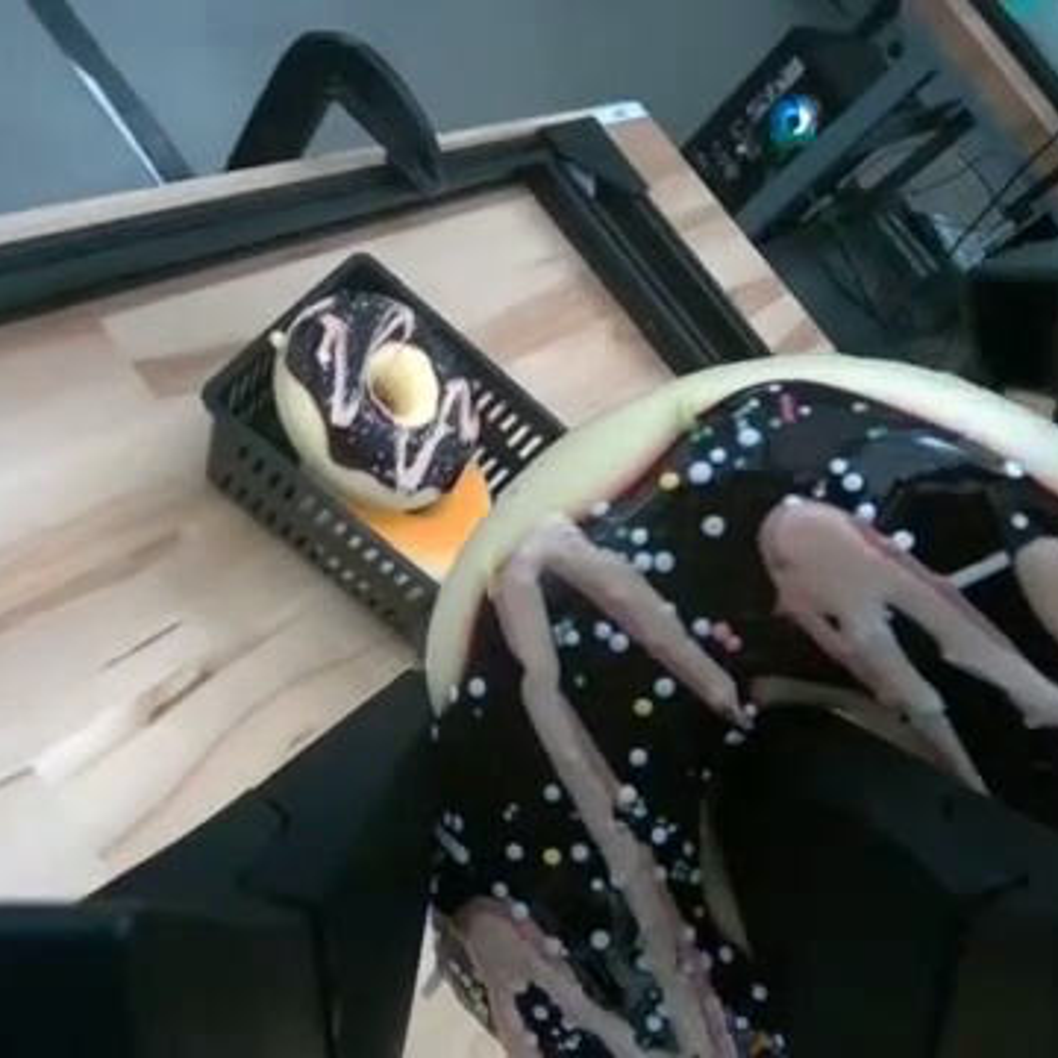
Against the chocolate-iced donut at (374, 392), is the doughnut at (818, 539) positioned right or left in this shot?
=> right
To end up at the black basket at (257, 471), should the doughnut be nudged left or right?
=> left
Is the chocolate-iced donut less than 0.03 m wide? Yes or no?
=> no
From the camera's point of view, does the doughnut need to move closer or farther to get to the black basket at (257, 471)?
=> farther
